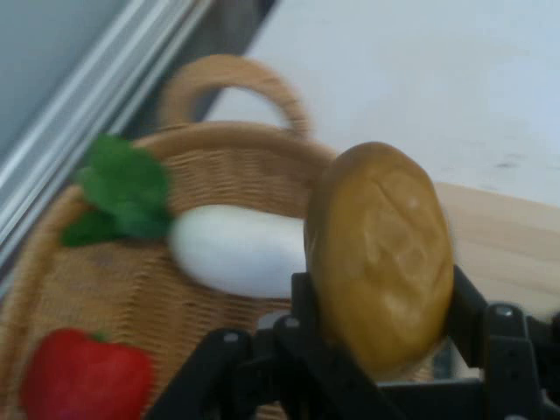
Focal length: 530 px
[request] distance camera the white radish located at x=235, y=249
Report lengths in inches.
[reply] 14.2 in
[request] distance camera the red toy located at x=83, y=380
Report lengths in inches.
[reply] 13.0 in
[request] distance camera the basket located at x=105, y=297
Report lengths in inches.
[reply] 15.6 in
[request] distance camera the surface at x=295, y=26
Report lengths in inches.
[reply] 19.9 in
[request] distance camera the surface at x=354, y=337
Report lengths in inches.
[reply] 5.8 in
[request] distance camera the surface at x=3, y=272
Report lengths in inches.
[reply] 17.5 in
